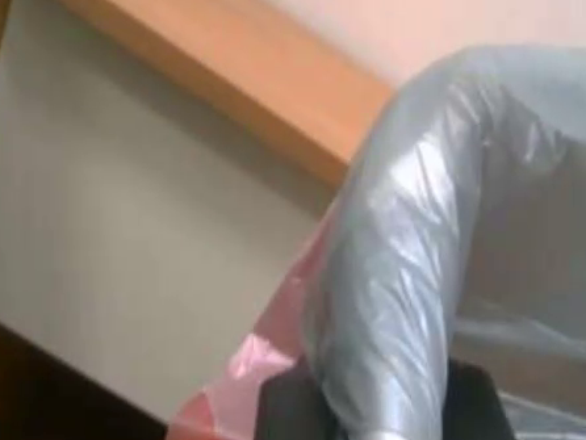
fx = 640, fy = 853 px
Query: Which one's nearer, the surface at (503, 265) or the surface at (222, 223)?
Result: I'd say the surface at (503, 265).
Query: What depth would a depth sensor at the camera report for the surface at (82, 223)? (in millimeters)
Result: That's 375 millimeters.
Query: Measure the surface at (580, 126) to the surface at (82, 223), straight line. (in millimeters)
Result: Just about 294 millimeters.
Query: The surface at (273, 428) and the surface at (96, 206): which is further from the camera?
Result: the surface at (96, 206)
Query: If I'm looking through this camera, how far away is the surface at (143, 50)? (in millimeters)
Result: Estimated at 336 millimeters.
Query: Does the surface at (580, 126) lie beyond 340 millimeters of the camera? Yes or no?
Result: No
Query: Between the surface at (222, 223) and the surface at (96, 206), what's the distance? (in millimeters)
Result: About 73 millimeters.
